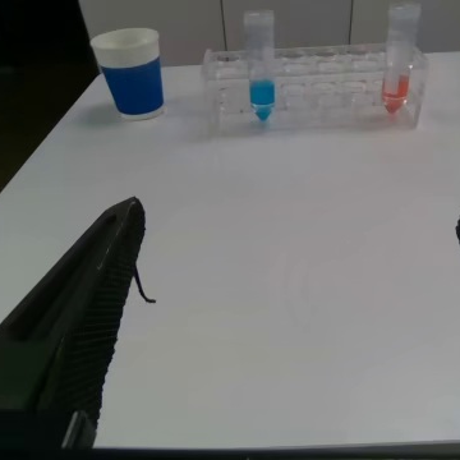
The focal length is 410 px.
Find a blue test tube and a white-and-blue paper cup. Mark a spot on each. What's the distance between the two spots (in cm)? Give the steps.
Blue test tube: pixel (260, 19), depth ≈ 41.4 cm
White-and-blue paper cup: pixel (125, 46), depth ≈ 44.9 cm
Gap in the image plane ≈ 14.7 cm
Depth gap = 44.9 - 41.4 = 3.5 cm
Straight-line distance = sqrt(gap in the image plane^2 + depth gap^2) = sqrt(14.7^2 + 3.5^2) = 15.1 cm
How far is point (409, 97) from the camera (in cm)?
45.4
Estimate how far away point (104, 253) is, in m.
0.093
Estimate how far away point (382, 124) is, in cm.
47.5
